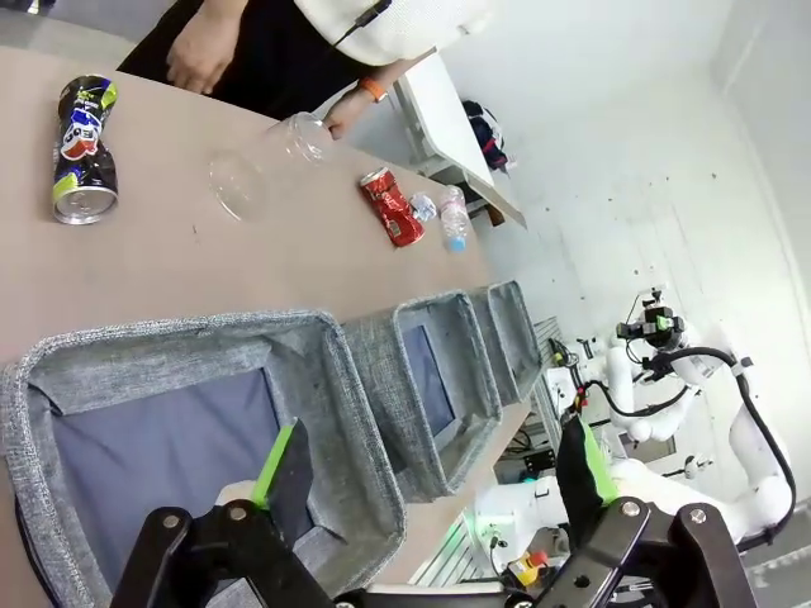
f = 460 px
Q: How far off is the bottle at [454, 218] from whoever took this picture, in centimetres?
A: 96.1 centimetres
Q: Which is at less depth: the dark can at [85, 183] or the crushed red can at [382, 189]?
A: the dark can
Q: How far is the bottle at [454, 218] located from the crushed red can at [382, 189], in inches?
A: 12.3 inches
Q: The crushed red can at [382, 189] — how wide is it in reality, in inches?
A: 1.9 inches
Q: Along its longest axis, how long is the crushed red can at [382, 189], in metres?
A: 0.127 metres
